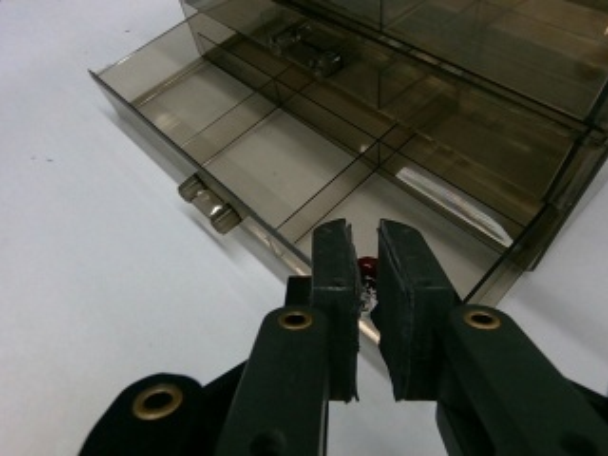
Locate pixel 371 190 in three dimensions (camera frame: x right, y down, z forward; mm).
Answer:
(32, -17, 193)

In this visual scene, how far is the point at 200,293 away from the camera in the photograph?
17.7 cm

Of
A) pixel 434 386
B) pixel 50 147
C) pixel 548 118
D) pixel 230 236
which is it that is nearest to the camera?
pixel 434 386

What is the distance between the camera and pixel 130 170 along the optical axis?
22.6cm

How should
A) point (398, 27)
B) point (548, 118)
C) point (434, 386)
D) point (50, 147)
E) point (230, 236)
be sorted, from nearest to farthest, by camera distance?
point (434, 386)
point (548, 118)
point (398, 27)
point (230, 236)
point (50, 147)

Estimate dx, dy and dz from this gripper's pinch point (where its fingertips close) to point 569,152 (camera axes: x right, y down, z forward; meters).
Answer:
(0.060, -0.028, 0.001)

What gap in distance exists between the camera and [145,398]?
2.25 inches

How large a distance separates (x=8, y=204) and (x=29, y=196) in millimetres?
11

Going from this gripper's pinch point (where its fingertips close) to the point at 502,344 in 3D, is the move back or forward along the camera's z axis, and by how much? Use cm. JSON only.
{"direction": "back", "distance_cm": 5.1}

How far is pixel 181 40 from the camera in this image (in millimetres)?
252

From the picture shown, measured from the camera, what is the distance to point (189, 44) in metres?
0.256

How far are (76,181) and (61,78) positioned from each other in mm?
105

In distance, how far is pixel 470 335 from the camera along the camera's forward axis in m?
0.064

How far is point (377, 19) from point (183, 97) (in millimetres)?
150

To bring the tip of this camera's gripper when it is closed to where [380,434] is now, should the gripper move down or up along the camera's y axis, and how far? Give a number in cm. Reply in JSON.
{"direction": "down", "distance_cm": 6.3}

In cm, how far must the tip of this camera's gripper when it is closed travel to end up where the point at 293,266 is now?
6.6

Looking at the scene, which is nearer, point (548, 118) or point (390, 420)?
point (548, 118)

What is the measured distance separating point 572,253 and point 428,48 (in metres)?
0.103

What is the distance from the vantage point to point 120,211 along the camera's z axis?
0.688ft

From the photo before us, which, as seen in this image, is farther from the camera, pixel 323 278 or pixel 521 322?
pixel 521 322

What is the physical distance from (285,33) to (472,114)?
3.58 inches

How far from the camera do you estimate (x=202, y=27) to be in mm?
241

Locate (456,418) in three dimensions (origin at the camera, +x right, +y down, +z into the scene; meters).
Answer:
(0.025, 0.032, 0.067)

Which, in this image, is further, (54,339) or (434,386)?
(54,339)

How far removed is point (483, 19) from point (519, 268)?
93 millimetres

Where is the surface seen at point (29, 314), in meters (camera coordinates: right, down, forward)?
(-0.118, 0.037, 0.183)

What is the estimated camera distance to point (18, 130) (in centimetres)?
25.9
